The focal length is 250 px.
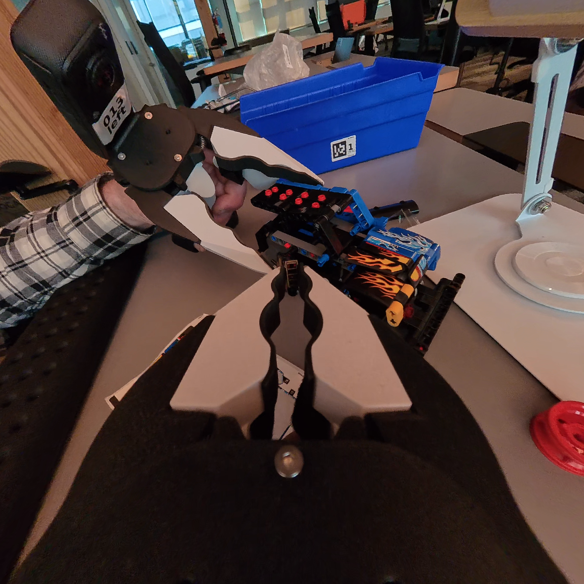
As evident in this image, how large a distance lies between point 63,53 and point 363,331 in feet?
0.609

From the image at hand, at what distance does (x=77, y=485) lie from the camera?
50mm

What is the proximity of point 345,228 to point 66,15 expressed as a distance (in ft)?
0.605

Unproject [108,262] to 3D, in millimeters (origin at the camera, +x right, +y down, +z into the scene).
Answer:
(-231, -37, 308)

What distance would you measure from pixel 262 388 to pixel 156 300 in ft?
0.841

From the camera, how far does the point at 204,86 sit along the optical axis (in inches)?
67.03

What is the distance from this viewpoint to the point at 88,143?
0.613ft

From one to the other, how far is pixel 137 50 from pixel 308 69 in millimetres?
5178

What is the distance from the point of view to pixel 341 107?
34.2cm

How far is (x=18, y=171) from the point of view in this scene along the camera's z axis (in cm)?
47.8

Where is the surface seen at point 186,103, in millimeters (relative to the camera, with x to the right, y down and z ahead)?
(-800, -1434, 1864)

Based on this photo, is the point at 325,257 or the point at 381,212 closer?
the point at 325,257

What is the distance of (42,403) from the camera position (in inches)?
7.49

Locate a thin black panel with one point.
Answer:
(290, 268)

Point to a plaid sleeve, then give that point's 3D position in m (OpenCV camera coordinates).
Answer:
[63, 246], at (-0.252, -0.050, 0.270)

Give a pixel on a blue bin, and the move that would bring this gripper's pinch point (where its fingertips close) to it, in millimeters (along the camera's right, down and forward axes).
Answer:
(341, 110), offset (69, -241, 193)

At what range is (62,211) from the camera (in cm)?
26.5

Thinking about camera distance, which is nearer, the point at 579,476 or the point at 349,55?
the point at 579,476

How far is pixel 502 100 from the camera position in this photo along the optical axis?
480 mm

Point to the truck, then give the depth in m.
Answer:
(379, 252), 0.170 m

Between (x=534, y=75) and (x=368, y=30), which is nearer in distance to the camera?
(x=534, y=75)
